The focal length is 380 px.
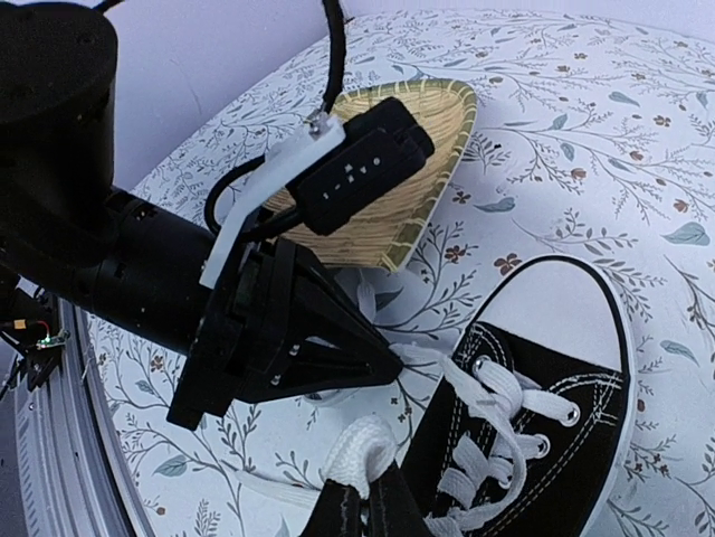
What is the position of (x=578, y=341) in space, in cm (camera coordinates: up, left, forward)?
(-3.0, -8.8, 13.5)

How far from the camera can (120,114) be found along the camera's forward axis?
533mm

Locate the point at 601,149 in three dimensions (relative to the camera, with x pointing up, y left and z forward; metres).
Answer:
(0.087, -0.181, 0.236)

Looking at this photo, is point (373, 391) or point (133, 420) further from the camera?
point (133, 420)

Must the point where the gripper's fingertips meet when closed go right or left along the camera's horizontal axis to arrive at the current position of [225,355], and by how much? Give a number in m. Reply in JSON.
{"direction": "left", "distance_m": 0.044}

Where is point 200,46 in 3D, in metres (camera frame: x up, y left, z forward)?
(0.399, 0.288, 0.573)

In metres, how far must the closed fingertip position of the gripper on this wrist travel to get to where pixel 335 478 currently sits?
0.019

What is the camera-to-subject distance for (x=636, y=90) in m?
0.260

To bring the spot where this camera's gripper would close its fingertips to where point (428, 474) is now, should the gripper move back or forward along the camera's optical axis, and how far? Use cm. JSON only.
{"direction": "forward", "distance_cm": 4.0}

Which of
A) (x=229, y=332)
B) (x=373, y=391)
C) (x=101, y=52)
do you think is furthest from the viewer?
(x=373, y=391)

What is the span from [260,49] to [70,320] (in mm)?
589

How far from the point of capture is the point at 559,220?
21.6 cm

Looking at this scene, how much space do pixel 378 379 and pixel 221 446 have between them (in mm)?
111

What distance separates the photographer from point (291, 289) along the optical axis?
0.143 metres

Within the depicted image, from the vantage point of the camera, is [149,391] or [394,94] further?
[394,94]

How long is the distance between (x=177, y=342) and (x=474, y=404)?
12.0 centimetres

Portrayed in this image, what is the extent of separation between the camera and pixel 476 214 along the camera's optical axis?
245 mm

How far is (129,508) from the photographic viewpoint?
0.198 m

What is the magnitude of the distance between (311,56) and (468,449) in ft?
2.129

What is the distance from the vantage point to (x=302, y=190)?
123 mm

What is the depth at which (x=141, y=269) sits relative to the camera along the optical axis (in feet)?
0.424

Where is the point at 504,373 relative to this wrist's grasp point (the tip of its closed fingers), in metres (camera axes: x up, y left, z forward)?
(0.011, -0.054, 0.042)

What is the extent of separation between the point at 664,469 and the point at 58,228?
0.253 m

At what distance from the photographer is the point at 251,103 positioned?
545mm

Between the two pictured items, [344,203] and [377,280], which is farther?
[377,280]

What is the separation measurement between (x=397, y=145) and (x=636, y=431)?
0.531 ft

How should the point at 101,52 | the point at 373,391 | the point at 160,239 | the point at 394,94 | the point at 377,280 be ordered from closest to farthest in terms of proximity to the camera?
1. the point at 101,52
2. the point at 160,239
3. the point at 373,391
4. the point at 377,280
5. the point at 394,94
